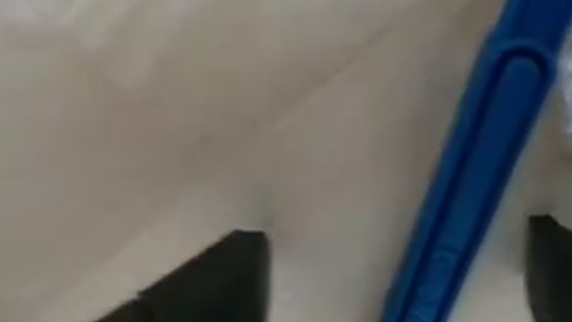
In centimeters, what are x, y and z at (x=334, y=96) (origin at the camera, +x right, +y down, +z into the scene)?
(0.7, -0.9, 8.9)

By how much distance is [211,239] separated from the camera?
0.103 meters

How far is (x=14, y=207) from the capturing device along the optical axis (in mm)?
106

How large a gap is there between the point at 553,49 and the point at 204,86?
4.8cm

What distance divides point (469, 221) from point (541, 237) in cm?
1.6

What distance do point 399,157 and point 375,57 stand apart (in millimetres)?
16

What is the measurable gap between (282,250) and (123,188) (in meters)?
0.027

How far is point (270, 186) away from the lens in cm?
9.7

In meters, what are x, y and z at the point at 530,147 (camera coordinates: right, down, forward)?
(0.035, -0.002, 0.088)

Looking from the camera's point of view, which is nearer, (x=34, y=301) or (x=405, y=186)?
(x=405, y=186)

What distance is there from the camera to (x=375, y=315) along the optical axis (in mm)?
106

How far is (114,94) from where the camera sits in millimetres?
94

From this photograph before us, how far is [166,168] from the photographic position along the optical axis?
98 millimetres

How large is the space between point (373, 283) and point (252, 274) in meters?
0.024

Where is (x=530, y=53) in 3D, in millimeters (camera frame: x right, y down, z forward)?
(30, -13, 76)

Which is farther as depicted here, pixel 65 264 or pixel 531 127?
pixel 65 264

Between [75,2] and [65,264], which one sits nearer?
[75,2]

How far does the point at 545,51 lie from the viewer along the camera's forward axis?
0.248ft

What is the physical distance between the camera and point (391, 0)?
8.2 cm

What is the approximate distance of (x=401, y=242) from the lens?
0.099 metres

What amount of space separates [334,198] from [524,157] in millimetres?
29
